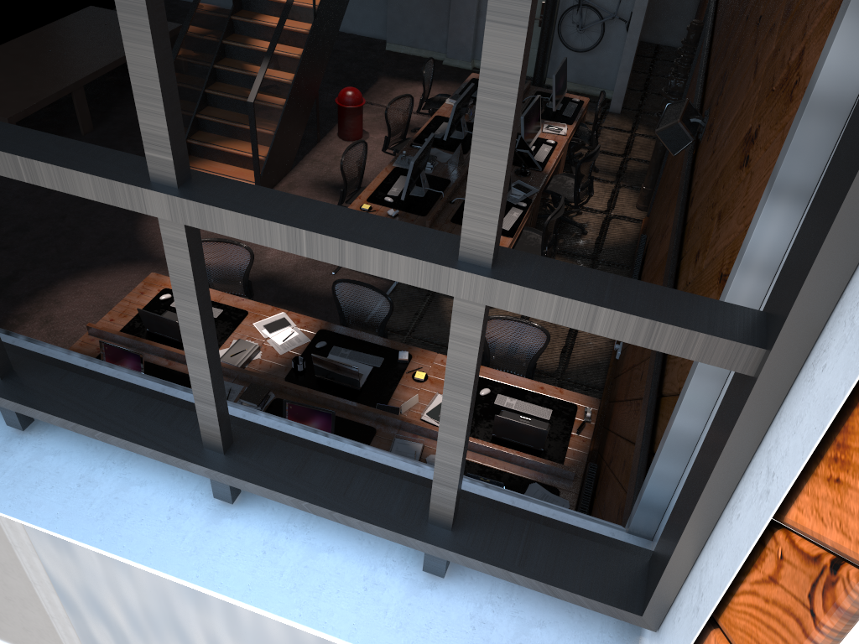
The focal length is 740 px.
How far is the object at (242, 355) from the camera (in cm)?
600.5
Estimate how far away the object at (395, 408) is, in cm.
565.6
